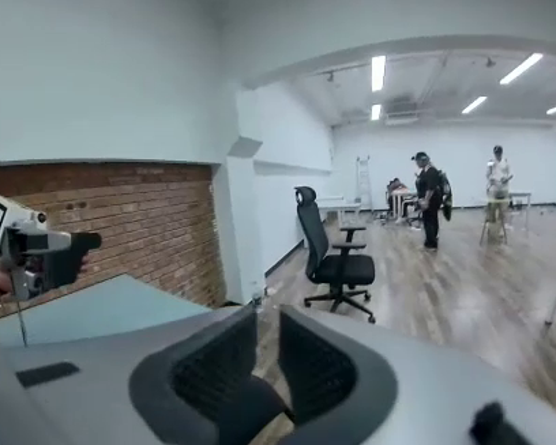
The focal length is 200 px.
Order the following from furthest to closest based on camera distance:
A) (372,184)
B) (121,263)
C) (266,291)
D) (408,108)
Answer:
1. (372,184)
2. (408,108)
3. (266,291)
4. (121,263)

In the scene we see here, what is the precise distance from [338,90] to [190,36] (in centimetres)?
414.6

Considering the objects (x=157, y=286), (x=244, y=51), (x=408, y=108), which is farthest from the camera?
(x=408, y=108)

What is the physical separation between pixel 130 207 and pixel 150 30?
4.129 ft

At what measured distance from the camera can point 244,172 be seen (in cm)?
195.5

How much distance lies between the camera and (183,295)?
1.54 metres

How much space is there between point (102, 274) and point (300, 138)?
3.77 meters

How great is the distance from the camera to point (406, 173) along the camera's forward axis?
5876 millimetres

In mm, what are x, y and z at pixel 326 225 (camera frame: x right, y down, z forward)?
(1330, 82, 5630)

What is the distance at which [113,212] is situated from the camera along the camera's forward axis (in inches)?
40.71

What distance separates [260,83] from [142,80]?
109.1 cm

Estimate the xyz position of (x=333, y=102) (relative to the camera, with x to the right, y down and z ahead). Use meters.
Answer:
(1.546, -3.255, 5.048)

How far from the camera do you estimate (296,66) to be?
4.711 feet

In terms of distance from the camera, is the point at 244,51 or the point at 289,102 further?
the point at 289,102

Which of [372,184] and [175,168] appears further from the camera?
[372,184]

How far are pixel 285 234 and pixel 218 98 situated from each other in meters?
2.33

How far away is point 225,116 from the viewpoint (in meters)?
1.61

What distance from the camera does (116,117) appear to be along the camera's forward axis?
0.88m

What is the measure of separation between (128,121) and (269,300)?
2049mm

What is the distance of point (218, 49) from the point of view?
1589 mm

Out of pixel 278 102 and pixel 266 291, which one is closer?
pixel 266 291

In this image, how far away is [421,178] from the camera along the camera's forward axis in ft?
10.25

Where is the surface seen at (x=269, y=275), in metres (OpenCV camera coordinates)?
(-0.118, 0.734, 2.818)
